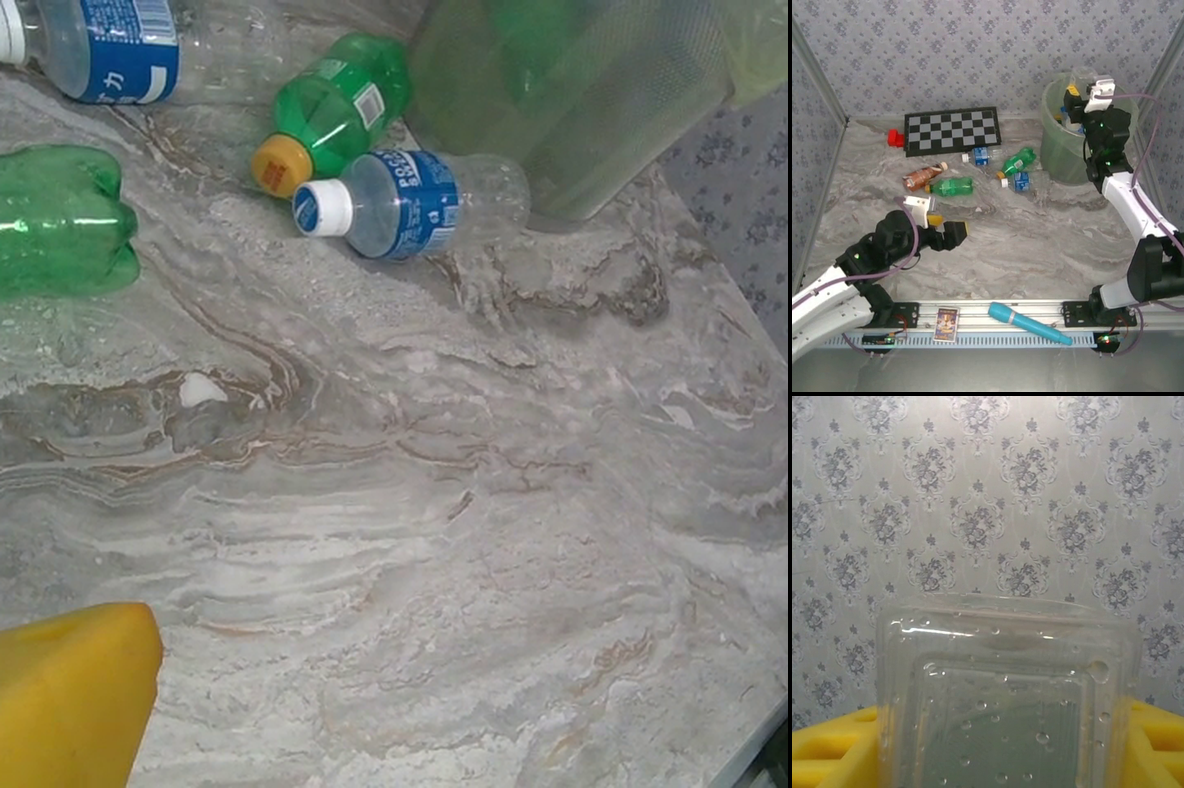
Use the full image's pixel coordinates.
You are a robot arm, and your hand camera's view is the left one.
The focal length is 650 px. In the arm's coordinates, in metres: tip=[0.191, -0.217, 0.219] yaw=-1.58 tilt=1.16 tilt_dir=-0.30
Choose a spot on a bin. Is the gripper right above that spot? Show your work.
Bin: pixel (576, 84)
Spot straight below the gripper: (175, 766)
Error right in the image: about 0.120 m
Error up in the image: about 0.378 m
Image right, in the arm's axes = (cos(yaw), sin(yaw)) = (cos(-1.58), sin(-1.58)) = (-0.009, -1.000)
Image up, in the arm's axes = (-sin(yaw), cos(yaw)) = (1.000, -0.009)
Move = error right * image right + error up * image up = 0.120 * (-0.009, -1.000) + 0.378 * (1.000, -0.009) = (0.377, -0.123) m
New position = tip + move = (0.191, -0.217) + (0.377, -0.123) = (0.568, -0.340) m
Distance to move = sqrt(0.377^2 + (-0.123)^2) = 0.397 m
Lined up (within 0.02 m)? 0.397 >= 0.02, so no
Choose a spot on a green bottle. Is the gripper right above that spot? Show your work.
Green bottle: pixel (26, 223)
Spot straight below the gripper: (175, 766)
Error right in the image: about -0.112 m
Error up in the image: about 0.166 m
Image right, in the arm's axes = (cos(yaw), sin(yaw)) = (cos(-1.58), sin(-1.58)) = (-0.009, -1.000)
Image up, in the arm's axes = (-sin(yaw), cos(yaw)) = (1.000, -0.009)
Move = error right * image right + error up * image up = -0.112 * (-0.009, -1.000) + 0.166 * (1.000, -0.009) = (0.167, 0.111) m
New position = tip + move = (0.191, -0.217) + (0.167, 0.111) = (0.358, -0.106) m
Distance to move = sqrt(0.167^2 + 0.111^2) = 0.201 m
Lined up (within 0.02 m)? 0.201 >= 0.02, so no
